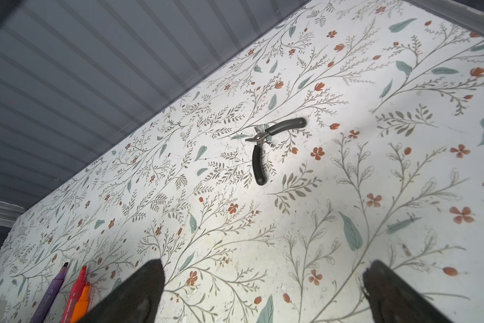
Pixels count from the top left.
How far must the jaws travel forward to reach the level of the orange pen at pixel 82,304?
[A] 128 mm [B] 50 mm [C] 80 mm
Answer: A
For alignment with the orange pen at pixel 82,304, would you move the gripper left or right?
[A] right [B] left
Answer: B
